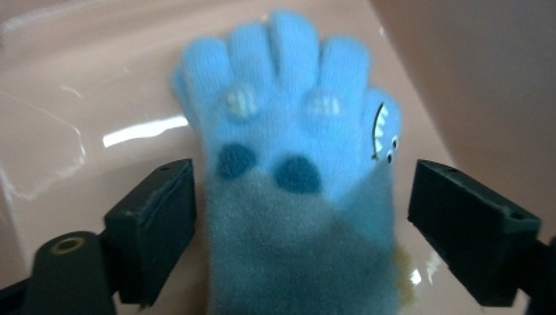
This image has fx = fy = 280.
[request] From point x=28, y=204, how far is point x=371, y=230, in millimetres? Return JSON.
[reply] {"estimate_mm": 129}
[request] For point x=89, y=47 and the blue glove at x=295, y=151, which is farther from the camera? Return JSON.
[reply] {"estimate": "point x=89, y=47"}
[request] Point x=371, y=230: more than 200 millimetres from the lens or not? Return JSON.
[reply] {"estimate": false}
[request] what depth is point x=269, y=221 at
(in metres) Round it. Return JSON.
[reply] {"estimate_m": 0.08}
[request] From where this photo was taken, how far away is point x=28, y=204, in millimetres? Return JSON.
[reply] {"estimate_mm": 111}
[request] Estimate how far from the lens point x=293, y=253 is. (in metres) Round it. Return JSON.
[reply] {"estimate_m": 0.08}
